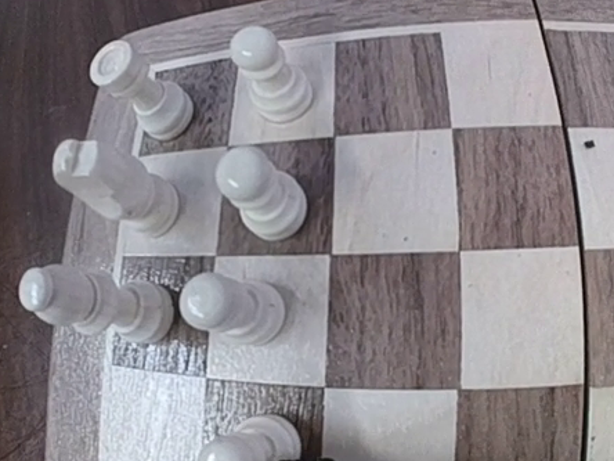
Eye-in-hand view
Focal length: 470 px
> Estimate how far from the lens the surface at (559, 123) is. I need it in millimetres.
Roughly 103 millimetres.
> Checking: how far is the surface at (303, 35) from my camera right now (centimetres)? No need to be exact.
Roughly 13 centimetres.
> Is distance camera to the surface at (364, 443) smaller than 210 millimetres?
Yes.
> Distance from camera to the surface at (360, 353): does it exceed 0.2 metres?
No.
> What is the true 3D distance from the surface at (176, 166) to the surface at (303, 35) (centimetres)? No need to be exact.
Roughly 5 centimetres.
